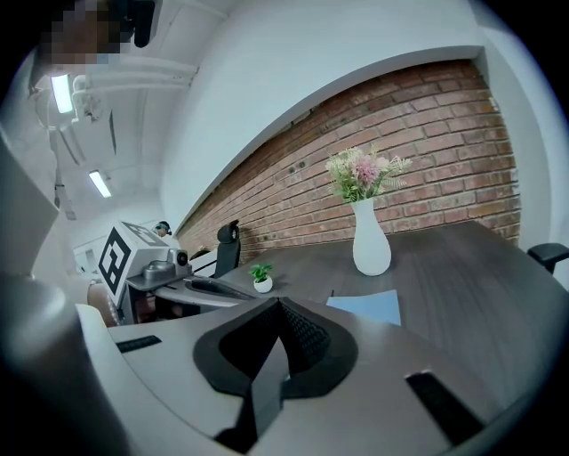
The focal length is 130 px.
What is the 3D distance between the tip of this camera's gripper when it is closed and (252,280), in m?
0.492

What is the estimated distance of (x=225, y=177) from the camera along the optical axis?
1.041m

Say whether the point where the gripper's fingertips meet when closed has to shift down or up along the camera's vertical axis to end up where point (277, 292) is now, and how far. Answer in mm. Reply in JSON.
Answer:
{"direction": "down", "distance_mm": 146}

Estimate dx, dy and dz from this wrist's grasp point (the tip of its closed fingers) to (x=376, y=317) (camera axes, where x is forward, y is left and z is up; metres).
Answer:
(0.079, -0.174, -0.104)

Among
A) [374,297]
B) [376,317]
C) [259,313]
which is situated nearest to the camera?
[259,313]

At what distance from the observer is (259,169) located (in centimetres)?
85.9

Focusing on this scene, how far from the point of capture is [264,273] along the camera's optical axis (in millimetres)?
426

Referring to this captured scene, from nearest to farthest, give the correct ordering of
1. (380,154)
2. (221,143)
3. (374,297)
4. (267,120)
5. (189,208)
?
(374,297) → (380,154) → (267,120) → (221,143) → (189,208)

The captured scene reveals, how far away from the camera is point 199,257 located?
119.2 centimetres

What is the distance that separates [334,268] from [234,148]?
0.881 meters

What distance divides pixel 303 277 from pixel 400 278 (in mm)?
289

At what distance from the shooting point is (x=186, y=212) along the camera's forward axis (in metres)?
1.637

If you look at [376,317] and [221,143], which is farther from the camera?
[221,143]

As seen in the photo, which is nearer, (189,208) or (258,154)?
(258,154)

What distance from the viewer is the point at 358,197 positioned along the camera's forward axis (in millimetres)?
277

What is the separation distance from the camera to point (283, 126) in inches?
24.23

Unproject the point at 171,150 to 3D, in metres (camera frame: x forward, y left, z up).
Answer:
(1.566, 1.745, 1.228)

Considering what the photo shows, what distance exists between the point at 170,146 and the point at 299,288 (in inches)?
104.07

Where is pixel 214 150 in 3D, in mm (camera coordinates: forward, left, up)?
(892, 527, 616)

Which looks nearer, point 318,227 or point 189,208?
point 318,227

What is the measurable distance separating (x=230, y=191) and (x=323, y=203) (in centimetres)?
82.3

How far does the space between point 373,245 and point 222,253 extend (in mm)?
1056

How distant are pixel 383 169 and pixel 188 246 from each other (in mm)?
3304

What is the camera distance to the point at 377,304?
21.2 centimetres

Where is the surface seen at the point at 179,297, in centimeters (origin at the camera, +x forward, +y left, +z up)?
(9.3, 9.0, -6.0)

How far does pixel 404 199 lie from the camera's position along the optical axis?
1.451 ft

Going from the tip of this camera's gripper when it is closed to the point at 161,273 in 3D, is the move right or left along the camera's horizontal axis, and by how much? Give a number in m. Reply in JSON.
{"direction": "left", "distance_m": 0.121}
